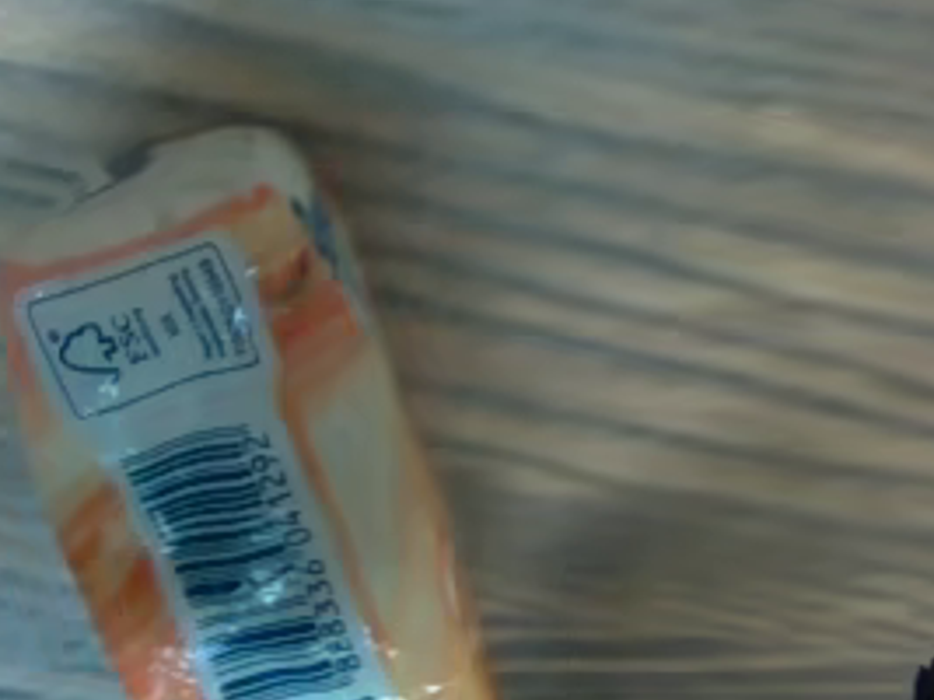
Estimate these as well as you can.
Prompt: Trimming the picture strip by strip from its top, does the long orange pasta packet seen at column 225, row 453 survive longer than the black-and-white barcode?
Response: no

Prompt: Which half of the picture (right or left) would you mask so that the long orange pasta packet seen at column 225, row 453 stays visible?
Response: right

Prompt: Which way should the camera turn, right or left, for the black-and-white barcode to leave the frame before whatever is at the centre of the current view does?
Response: right

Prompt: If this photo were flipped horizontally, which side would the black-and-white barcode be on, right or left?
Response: right

